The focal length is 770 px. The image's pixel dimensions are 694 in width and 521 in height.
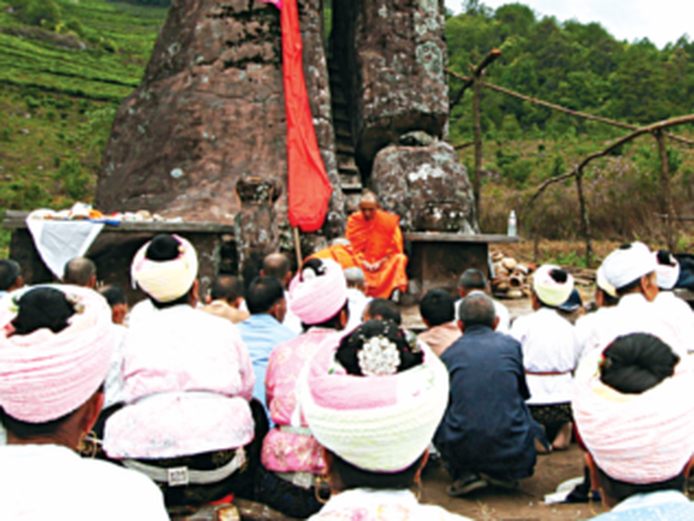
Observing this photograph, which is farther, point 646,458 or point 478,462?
point 478,462

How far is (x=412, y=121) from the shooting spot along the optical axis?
10.9 meters

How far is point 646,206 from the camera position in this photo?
11.7 m

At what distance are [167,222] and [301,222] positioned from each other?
2.02 m

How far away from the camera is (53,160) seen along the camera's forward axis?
1099 inches

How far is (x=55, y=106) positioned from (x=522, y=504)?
33.9m

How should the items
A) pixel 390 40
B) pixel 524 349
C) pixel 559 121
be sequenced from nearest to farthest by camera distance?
pixel 524 349 < pixel 390 40 < pixel 559 121

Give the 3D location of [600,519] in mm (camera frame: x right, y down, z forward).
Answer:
(590, 593, 1759)

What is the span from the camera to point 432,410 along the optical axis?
191 centimetres

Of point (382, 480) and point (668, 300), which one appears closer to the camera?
point (382, 480)

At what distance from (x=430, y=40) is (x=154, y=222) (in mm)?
4795

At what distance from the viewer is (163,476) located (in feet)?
13.1

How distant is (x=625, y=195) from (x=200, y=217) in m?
6.61

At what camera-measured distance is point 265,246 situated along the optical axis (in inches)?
365

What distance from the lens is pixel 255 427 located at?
14.1 ft

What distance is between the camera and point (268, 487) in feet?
14.1

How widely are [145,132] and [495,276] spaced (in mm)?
5313

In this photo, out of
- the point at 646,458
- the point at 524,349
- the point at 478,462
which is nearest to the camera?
the point at 646,458

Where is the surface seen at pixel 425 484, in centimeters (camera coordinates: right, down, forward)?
(54, 143, 512)

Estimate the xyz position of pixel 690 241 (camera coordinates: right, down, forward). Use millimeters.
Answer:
(6802, -362, 14374)

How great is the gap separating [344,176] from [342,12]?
2.80 m

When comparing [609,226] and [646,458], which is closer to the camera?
[646,458]

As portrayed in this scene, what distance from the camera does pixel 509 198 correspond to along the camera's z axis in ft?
50.2
